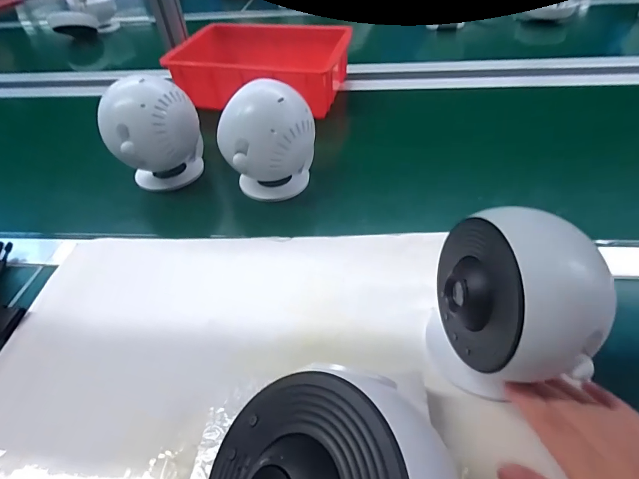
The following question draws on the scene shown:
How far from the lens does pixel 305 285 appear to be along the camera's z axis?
386mm

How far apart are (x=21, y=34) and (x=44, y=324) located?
1.600 m

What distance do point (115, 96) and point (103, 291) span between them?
0.712 feet

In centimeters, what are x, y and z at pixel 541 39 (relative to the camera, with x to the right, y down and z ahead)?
(56.2, -50.7, 94.3)

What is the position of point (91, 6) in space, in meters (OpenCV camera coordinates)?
(-0.591, -0.604, 0.965)

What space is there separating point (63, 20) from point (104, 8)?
0.122m

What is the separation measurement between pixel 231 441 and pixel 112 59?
3.851 ft

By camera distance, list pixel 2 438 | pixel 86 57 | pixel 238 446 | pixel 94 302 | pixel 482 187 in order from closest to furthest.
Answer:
pixel 238 446 < pixel 2 438 < pixel 94 302 < pixel 482 187 < pixel 86 57

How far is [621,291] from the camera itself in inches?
13.49

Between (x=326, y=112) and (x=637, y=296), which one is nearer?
(x=637, y=296)

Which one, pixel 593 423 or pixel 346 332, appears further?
pixel 346 332

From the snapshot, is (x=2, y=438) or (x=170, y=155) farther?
(x=170, y=155)

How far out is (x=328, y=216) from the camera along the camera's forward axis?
1.580 ft

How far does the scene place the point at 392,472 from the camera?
137 millimetres

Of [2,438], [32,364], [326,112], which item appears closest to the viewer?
[2,438]

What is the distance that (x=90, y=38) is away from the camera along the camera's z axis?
987mm

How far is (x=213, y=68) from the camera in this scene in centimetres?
62.5

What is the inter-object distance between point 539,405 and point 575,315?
68 mm

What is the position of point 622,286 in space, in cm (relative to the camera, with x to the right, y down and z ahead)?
(28.1, 4.4, 34.6)

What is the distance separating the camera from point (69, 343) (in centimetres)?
33.8

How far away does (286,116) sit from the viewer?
408 mm

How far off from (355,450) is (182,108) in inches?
17.39

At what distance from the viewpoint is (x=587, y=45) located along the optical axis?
36.86 inches
